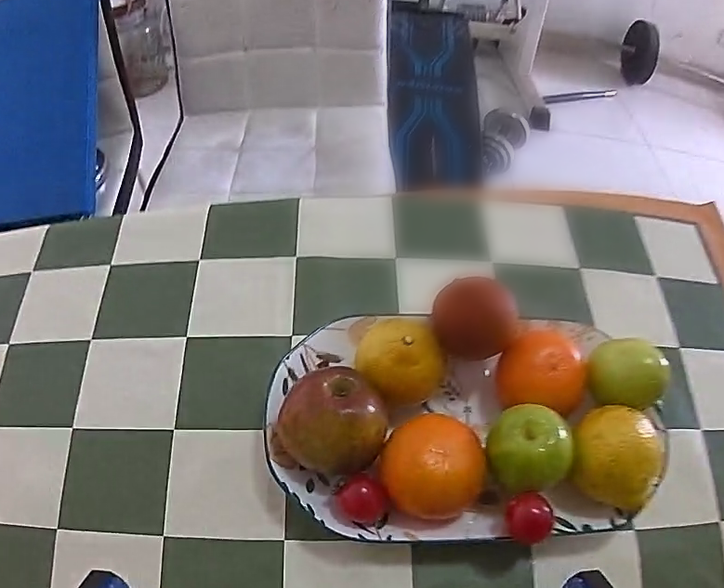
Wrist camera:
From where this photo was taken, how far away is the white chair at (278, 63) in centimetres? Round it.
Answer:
102 cm
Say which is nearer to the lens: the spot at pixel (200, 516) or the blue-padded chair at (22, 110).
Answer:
The spot at pixel (200, 516)
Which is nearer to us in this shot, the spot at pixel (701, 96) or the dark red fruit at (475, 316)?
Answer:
The dark red fruit at (475, 316)
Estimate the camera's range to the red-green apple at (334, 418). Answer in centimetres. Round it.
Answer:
31 cm
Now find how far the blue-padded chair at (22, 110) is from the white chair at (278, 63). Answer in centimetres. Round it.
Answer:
47 cm
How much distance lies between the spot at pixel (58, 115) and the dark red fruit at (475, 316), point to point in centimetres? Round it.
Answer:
82 cm
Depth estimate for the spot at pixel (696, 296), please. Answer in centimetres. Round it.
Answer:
46 cm
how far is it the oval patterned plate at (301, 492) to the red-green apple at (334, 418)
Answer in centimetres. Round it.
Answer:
5 cm
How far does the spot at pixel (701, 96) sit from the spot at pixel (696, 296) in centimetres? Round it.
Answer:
230 cm
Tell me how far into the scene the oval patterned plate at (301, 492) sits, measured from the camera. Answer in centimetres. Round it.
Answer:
32 cm
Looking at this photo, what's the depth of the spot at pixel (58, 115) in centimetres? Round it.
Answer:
83 cm
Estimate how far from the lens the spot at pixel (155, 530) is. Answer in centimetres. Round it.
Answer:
32 cm
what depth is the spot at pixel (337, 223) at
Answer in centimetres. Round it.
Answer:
48 cm
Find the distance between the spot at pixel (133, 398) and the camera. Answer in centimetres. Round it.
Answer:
38 cm
